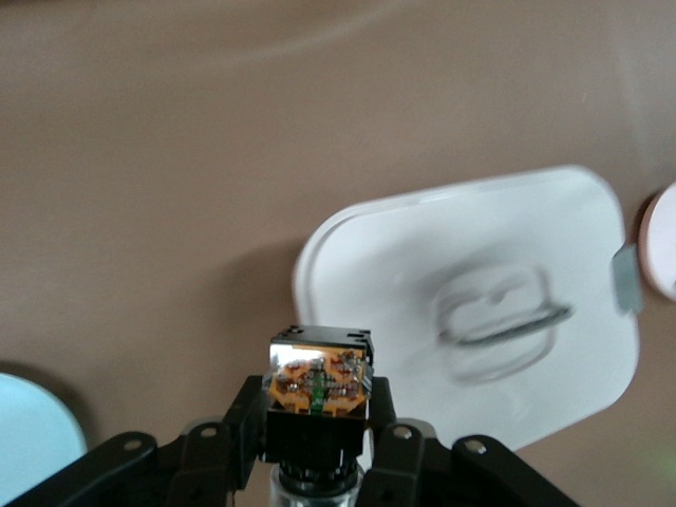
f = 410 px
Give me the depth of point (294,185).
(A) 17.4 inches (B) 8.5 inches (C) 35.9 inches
(A)

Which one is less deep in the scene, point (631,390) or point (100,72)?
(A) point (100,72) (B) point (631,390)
(A)

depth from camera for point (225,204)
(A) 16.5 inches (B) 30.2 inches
(A)

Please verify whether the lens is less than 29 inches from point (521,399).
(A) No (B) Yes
(B)

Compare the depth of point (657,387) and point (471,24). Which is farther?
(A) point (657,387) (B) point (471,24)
(A)

